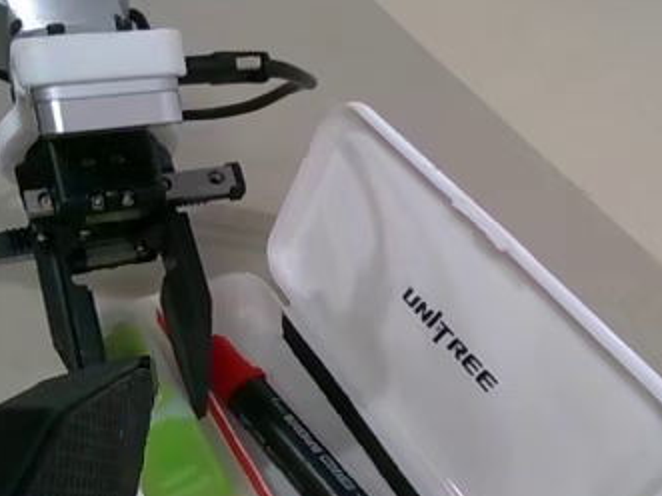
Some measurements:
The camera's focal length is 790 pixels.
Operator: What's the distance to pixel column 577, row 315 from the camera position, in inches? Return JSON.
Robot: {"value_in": 9.1}
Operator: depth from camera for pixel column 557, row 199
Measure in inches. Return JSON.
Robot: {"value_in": 18.0}
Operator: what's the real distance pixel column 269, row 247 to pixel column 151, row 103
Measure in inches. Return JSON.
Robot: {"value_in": 4.9}
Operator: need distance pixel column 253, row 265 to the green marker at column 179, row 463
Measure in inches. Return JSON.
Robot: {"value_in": 5.3}
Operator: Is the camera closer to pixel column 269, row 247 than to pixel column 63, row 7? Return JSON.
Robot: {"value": false}
